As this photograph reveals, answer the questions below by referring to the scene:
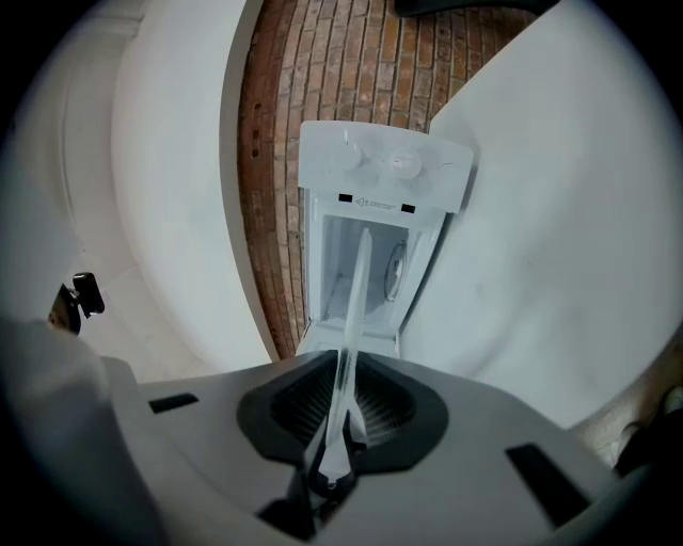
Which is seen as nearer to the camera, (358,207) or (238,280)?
(358,207)

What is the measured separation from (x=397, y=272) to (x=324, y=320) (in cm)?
24.2

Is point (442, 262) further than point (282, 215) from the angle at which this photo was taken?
No

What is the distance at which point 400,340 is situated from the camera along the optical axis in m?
0.406

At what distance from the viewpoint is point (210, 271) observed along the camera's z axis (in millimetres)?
707

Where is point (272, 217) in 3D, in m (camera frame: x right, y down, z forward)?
(-0.312, -0.232, 0.653)

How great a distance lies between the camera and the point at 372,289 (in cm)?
57.6

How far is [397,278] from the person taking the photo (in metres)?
0.443

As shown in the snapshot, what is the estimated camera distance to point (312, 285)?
0.365m

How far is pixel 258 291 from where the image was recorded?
91.8 centimetres

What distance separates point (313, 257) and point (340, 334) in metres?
0.214

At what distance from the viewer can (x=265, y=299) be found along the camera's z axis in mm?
942

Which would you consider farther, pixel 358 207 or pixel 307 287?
pixel 307 287

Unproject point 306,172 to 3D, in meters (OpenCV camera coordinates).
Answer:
(-0.055, -0.145, 0.214)

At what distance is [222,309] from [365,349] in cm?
96.2

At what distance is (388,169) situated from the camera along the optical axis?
7.63 inches
